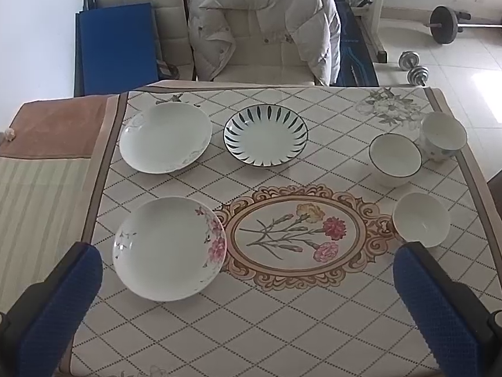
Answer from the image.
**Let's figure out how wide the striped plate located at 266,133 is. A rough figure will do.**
Roughly 184 mm

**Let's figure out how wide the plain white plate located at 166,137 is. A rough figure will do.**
Roughly 219 mm

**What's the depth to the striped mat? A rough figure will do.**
Roughly 679 mm

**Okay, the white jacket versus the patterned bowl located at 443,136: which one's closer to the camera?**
The patterned bowl

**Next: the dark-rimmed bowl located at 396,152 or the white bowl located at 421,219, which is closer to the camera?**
The white bowl

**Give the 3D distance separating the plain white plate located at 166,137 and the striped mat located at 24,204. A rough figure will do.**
Roughly 370 mm

